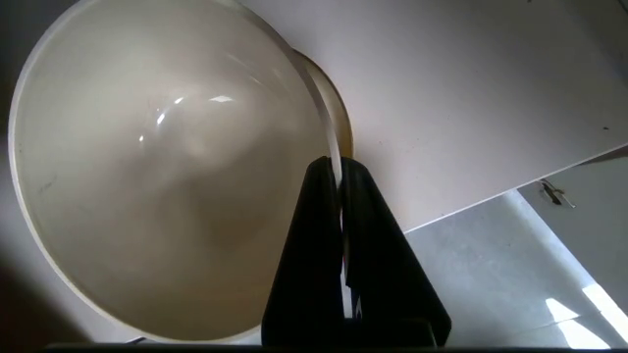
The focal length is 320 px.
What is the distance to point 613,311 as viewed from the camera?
1.550 ft

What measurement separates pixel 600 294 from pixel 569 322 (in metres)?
0.06

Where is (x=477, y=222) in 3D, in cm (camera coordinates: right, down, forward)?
(27.8, 7.9, 54.1)

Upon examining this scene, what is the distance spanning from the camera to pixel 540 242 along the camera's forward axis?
509 mm

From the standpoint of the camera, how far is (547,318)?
0.50 m

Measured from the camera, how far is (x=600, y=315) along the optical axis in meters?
0.48

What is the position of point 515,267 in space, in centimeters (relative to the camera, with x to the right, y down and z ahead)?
(33.0, 14.9, 51.8)

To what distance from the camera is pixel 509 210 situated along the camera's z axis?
0.53m

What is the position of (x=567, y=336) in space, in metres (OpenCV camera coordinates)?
(0.394, 0.250, 0.493)

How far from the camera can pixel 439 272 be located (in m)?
0.56

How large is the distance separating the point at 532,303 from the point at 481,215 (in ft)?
0.51

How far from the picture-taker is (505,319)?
0.52 meters

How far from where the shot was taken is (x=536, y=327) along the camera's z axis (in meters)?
0.51

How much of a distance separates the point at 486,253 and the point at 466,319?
11.7 centimetres

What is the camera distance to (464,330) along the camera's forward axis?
0.54 meters
